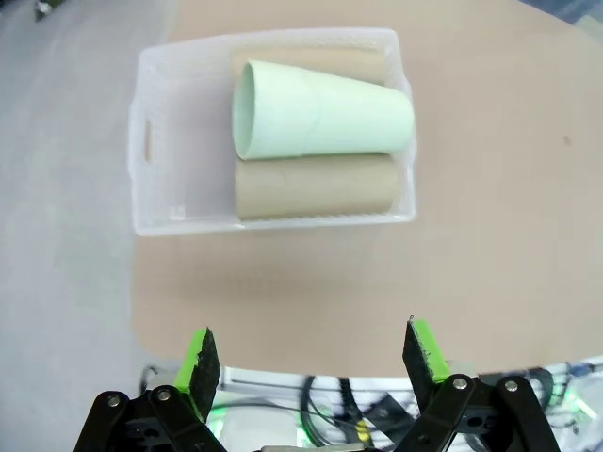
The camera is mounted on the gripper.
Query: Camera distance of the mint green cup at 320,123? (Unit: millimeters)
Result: 271
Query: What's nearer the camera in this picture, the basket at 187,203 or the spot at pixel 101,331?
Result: basket at 187,203
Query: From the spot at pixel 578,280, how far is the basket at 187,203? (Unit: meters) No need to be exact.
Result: 0.59
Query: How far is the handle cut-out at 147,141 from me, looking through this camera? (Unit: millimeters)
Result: 401
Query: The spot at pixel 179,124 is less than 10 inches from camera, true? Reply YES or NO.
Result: NO
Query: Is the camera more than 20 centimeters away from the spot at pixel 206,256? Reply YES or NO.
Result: YES
